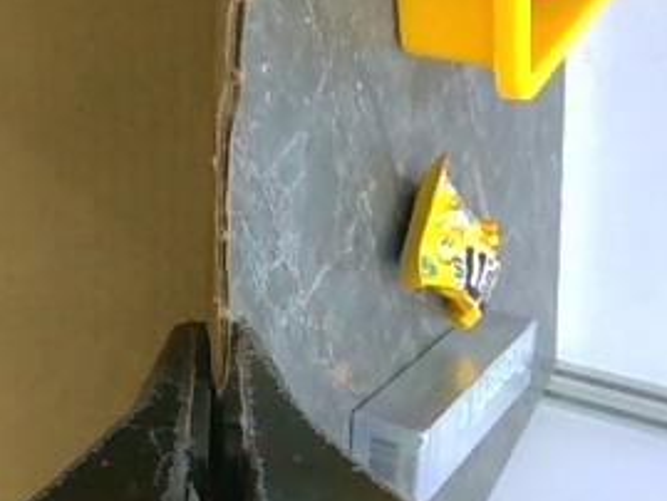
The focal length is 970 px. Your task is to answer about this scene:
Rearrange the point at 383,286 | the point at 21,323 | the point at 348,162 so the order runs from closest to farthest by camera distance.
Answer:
the point at 21,323 → the point at 348,162 → the point at 383,286

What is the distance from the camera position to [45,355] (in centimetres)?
20.3

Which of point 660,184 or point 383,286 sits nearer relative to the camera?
point 383,286

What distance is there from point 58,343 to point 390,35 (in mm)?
270

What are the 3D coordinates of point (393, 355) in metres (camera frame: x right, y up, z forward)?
(0.030, -0.054, 0.506)

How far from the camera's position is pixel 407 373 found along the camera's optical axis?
523mm

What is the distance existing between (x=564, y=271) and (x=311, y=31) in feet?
1.621

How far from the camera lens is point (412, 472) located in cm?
46.7

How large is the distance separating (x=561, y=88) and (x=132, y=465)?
631 millimetres

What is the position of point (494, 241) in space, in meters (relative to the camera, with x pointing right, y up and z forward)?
(0.089, 0.005, 0.554)

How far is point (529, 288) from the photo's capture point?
718 mm

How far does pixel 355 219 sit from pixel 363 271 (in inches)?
1.14

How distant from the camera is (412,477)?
468 mm

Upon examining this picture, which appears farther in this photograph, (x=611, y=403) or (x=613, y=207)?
(x=611, y=403)

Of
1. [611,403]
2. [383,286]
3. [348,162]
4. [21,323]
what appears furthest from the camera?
[611,403]

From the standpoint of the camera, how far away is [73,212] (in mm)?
192

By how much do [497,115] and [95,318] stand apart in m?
0.418

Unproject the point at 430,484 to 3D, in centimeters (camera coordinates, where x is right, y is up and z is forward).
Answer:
(4.6, -11.4, 48.4)

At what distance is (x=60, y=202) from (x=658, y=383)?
28.46 inches

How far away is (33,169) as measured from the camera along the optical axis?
0.192 m

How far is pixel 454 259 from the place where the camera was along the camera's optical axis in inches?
19.29

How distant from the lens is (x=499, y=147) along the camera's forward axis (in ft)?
1.953
